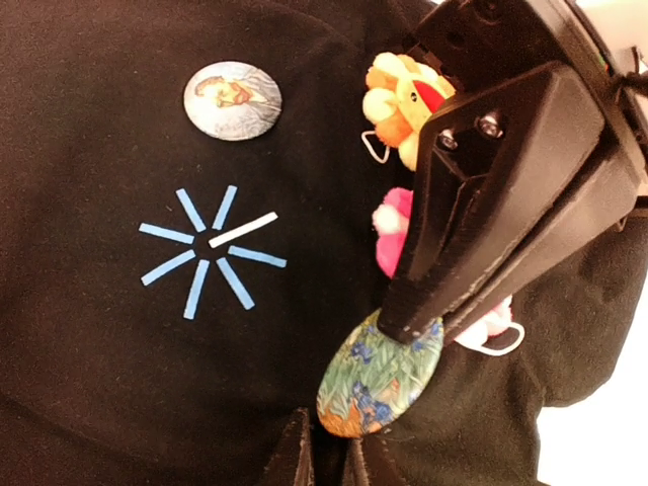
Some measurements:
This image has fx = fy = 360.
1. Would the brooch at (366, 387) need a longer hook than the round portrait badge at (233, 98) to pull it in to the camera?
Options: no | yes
no
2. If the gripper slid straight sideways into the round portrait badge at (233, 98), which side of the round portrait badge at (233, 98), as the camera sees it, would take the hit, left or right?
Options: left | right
right
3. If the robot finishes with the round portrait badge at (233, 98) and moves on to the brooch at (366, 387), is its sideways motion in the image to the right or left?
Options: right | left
right
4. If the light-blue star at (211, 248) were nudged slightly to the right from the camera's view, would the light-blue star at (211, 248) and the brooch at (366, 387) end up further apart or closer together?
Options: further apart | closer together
closer together
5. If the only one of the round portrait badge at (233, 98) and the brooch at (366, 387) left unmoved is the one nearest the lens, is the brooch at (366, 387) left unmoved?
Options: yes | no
yes
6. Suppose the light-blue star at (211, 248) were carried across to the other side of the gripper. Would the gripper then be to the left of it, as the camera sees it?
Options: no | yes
yes
